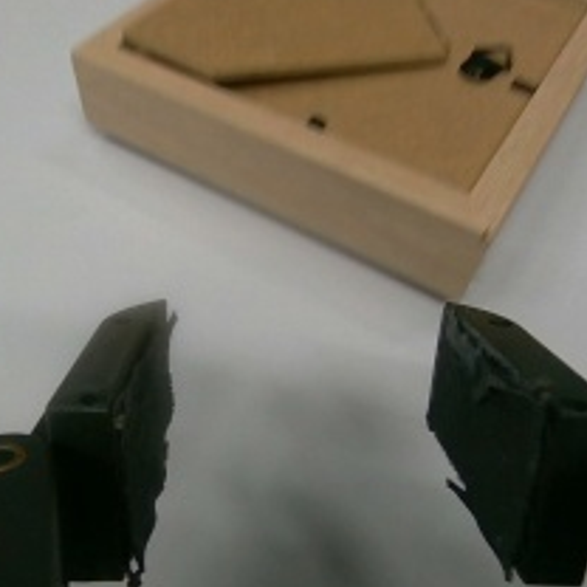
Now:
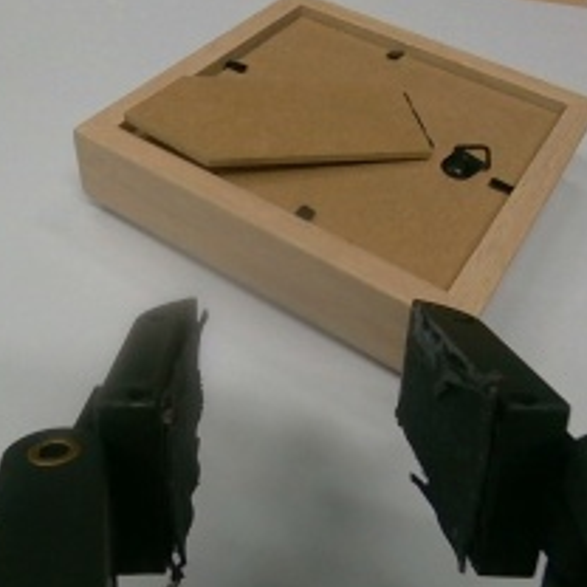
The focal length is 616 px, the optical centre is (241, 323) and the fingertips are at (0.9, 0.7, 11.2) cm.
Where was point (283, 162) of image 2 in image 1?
[292, 73]
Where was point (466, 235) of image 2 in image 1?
[487, 137]
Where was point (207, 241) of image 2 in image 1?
[216, 161]
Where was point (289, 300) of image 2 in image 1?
[303, 219]
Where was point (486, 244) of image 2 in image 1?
[509, 144]
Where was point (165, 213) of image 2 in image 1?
[170, 135]
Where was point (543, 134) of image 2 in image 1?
[568, 30]
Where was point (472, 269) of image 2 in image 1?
[495, 170]
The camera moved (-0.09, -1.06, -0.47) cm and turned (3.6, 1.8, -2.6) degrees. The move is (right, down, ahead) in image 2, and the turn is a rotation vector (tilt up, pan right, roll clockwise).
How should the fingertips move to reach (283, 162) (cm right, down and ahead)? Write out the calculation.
Same point in image 1: (292, 73)
Lens distortion: small
Corrected for the turn = (292, 73) rotated by (-3.6, -1.8, 2.6) degrees = (282, 120)
Disparity in y = 120 - 162 = -42 px
Pixels from centre = 120 - 323 = -203 px
Depth = (focal length * move down - pixels from centre * move ahead) / disparity = (616 * (-1.06) - (-203) * (-0.47)) / (-42) = (-652.96 - 95.41) / (-42) = -748.37 / (-42) = 17.8 cm
Right of the camera = (x - centre x) * depth / focal length = (283 - 241) * 17.8 / 616 = 1.2 cm
Down from the camera = (y - centre y) * depth / focal length = (162 - 323) * 17.8 / 616 = -4.7 cm
Offset = (right, down, depth) - fingertips = (1.2, -4.7, 17.8) - (0.9, 0.7, 11.2) = (0.3, -5.4, 6.6) cm
Would closing now pinch that exact spot? no
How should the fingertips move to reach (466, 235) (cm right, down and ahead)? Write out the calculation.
Same point in image 1: (487, 137)
Lens distortion: small
Corrected for the turn = (487, 137) rotated by (-3.6, -1.8, 2.6) degrees = (468, 191)
Disparity in y = 191 - 235 = -44 px
Pixels from centre = 191 - 323 = -132 px
Depth = (focal length * move down - pixels from centre * move ahead) / disparity = (616 * (-1.06) - (-132) * (-0.47)) / (-44) = (-652.96 - 62.04) / (-44) = -715 / (-44) = 16.2 cm
Right of the camera = (x - centre x) * depth / focal length = (466 - 241) * 16.2 / 616 = 5.9 cm
Down from the camera = (y - centre y) * depth / focal length = (235 - 323) * 16.2 / 616 = -2.3 cm
Offset = (right, down, depth) - fingertips = (5.9, -2.3, 16.2) - (0.9, 0.7, 11.2) = (5.0, -3.0, 5.0) cm
Would closing now pinch that exact spot? no
